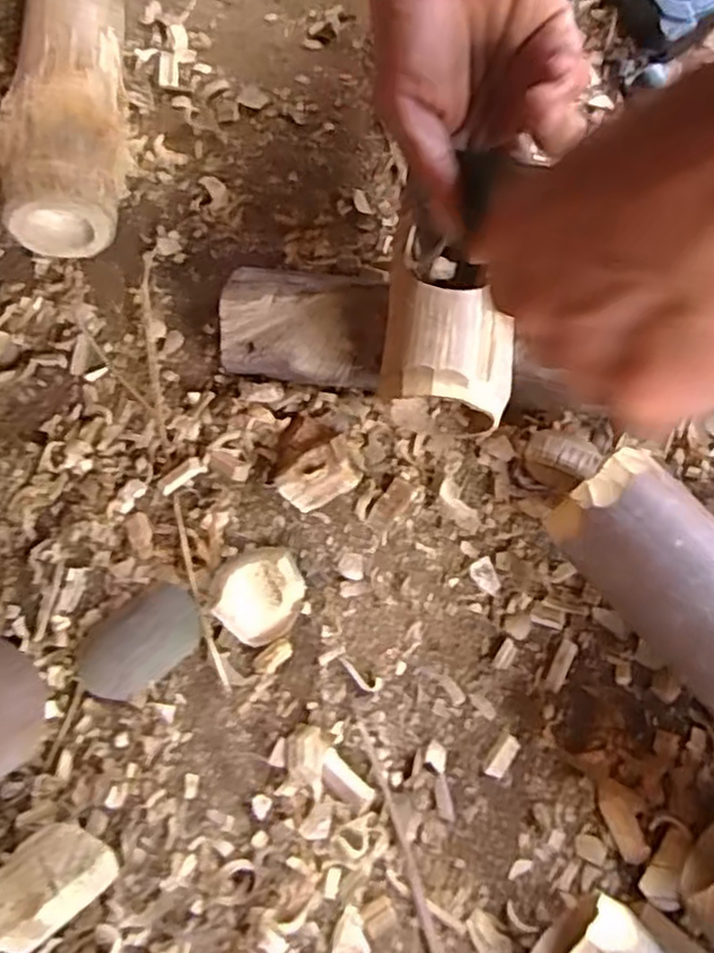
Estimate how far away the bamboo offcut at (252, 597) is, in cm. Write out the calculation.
Opposite edges: (259, 548), (259, 648)
Real span ≈ 6.0 cm
Span in pixels = 648 - 548 = 100 px
Focal length ≈ 740 px
Distance from the camera = focal length * real span / span in pixels = 740 * 6.0 / 100 = 44.4 cm
